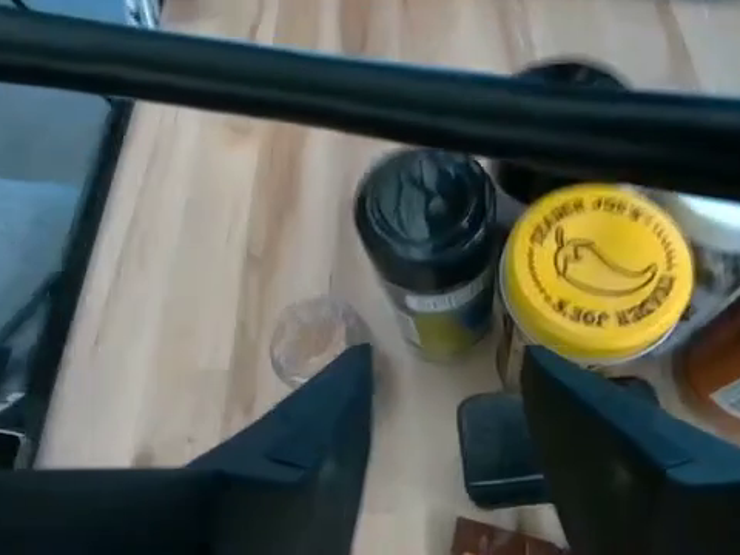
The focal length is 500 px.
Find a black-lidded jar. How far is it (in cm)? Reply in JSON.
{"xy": [423, 205], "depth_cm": 15.0}
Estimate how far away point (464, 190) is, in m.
0.150
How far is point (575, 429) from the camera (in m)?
0.079
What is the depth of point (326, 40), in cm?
34.5
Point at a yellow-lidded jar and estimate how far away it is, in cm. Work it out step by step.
Pixel: (595, 261)
Endpoints: (502, 296), (689, 253)
Size in the image = √((689 − 502)² + (296 − 253)²) = 192 px
Real size ≈ 4.9 cm
Depth = focal length × real size ÷ size in the image = 500 × 4.9 ÷ 192 = 12.8 cm
